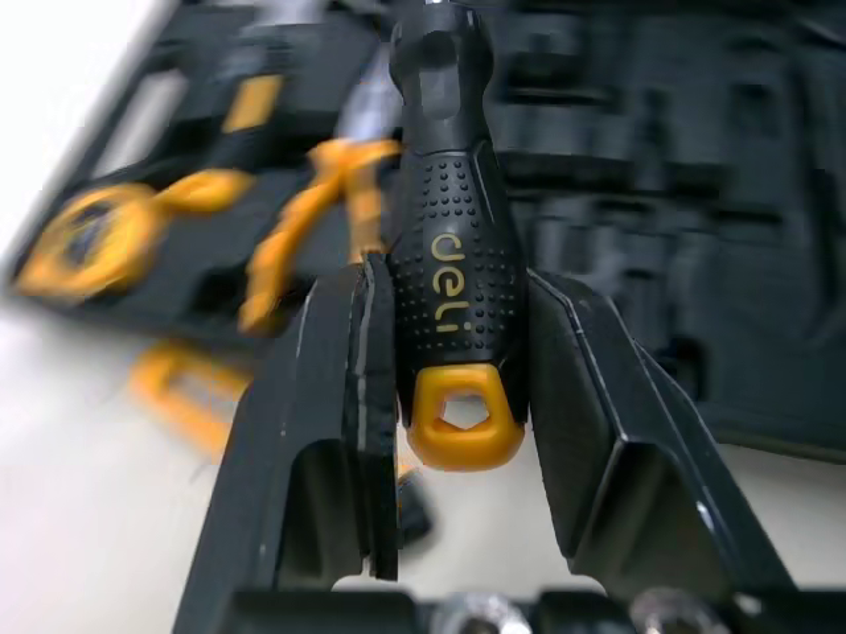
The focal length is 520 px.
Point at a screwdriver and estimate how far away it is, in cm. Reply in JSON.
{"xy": [456, 264], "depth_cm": 8.3}
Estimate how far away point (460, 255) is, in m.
0.08
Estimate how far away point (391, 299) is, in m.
0.08
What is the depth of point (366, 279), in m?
0.08
